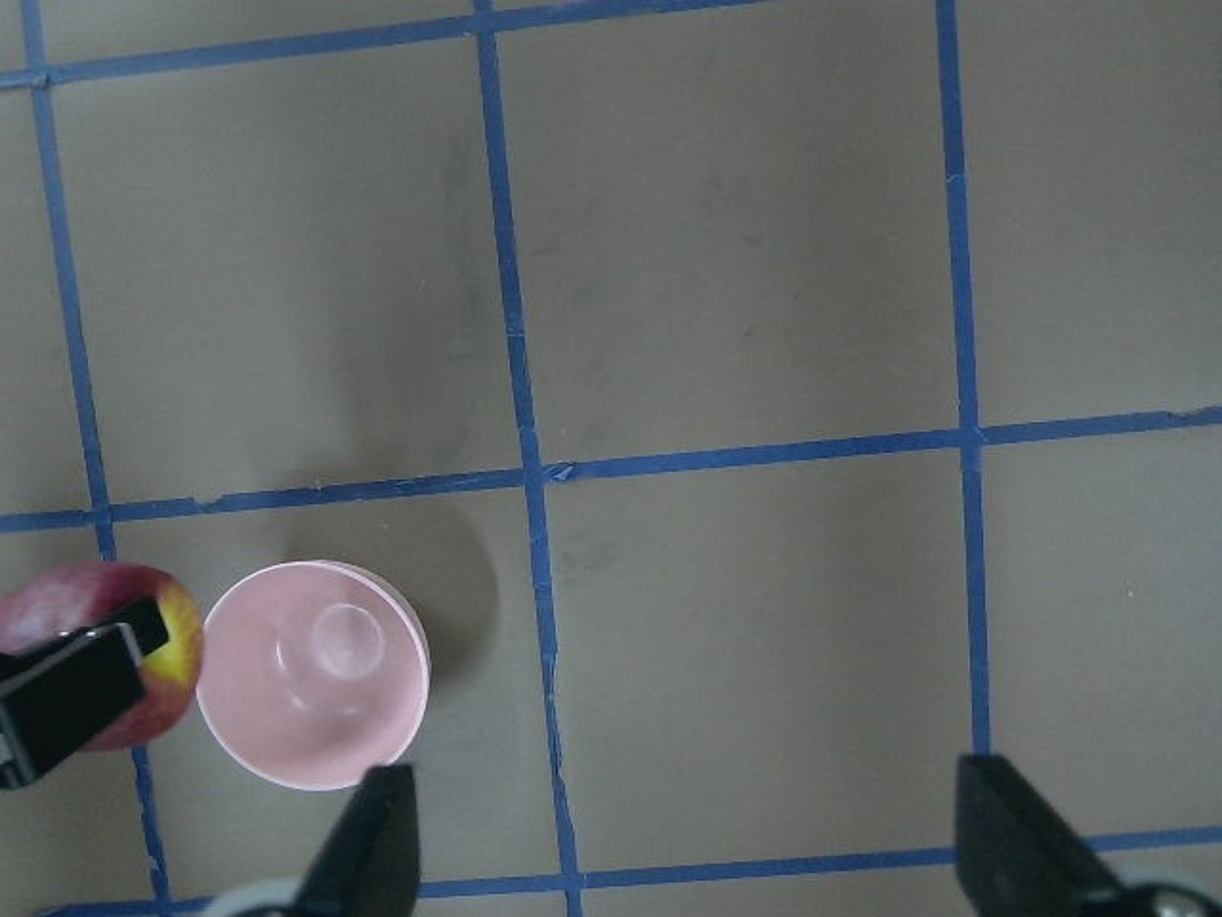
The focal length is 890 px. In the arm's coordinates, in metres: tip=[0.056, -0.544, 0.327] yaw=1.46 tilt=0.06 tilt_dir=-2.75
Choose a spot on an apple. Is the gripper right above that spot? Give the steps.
Apple: pixel (73, 597)
Going straight down, the gripper lands at: (659, 535)
Offset right in the picture ≈ -0.233 m
Offset up in the picture ≈ -0.001 m
Picture right, in the arm's axes = (cos(yaw), sin(yaw)) = (cos(1.46), sin(1.46)) = (0.111, 0.994)
Picture up, in the arm's axes = (-sin(yaw), cos(yaw)) = (-0.994, 0.111)
Move = offset right × picture right + offset up × picture up = -0.233 × (0.111, 0.994) + (-0.001) × (-0.994, 0.111) = (-0.025, -0.232) m
Goal = tip + move = (0.056, -0.544) + (-0.025, -0.232) = (0.031, -0.776) m
Distance to move = √((-0.025)² + (-0.232)²) = 0.233 m
Lined up (within 0.02 m)? 0.233 ≥ 0.02, so no
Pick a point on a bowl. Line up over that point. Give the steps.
Bowl: pixel (312, 692)
Going straight down, the gripper lands at: (659, 535)
Offset right in the picture ≈ -0.199 m
Offset up in the picture ≈ -0.087 m
Picture right, in the arm's axes = (cos(yaw), sin(yaw)) = (cos(1.46), sin(1.46)) = (0.111, 0.994)
Picture up, in the arm's axes = (-sin(yaw), cos(yaw)) = (-0.994, 0.111)
Move = offset right × picture right + offset up × picture up = -0.199 × (0.111, 0.994) + (-0.087) × (-0.994, 0.111) = (0.064, -0.207) m
Goal = tip + move = (0.056, -0.544) + (0.064, -0.207) = (0.120, -0.751) m
Distance to move = √(0.064² + (-0.207)²) = 0.217 m
Lined up before moving (within 0.02 m)? 0.217 ≥ 0.02, so no
